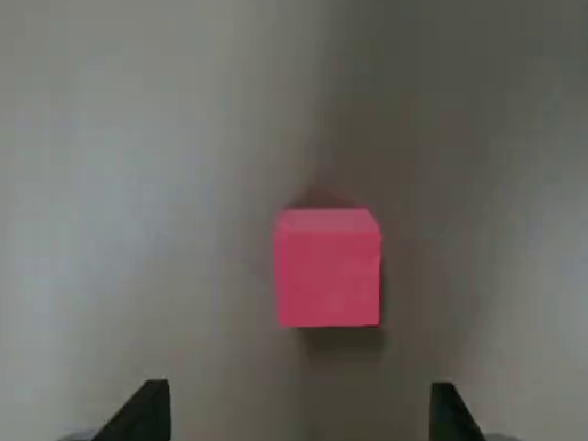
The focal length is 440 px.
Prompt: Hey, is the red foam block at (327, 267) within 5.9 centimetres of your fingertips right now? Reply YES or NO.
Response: NO

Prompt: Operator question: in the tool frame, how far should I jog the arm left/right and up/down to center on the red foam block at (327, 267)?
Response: 0.7 centimetres right / 2.5 centimetres up

